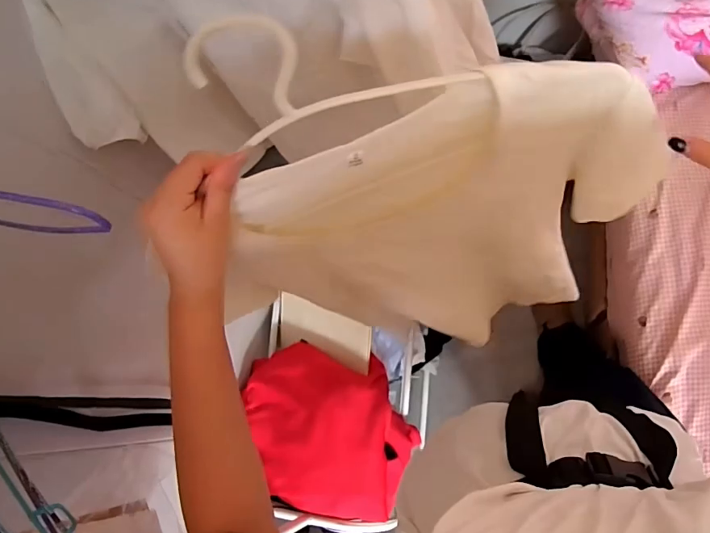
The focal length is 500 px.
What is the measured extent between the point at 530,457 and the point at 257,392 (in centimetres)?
71.6

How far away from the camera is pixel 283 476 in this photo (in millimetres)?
886

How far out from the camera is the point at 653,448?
13.29 inches

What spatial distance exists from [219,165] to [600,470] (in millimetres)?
343

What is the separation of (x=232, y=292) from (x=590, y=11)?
2.781 ft

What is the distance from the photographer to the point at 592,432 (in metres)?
0.36

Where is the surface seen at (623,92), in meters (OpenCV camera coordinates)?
(0.163, -0.120, 0.273)

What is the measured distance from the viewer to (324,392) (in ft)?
3.03

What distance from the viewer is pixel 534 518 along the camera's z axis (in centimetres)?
23.1

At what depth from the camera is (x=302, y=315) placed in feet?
3.71

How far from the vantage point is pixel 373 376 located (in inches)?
37.84

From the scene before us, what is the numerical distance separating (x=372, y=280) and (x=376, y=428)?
49.2 cm

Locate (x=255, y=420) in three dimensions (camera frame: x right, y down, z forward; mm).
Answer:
(-208, 293, 942)

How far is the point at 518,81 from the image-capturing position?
0.27 m

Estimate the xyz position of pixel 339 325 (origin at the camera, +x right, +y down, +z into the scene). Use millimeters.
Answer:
(-33, 125, 1060)

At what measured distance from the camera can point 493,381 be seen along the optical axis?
1.26 m
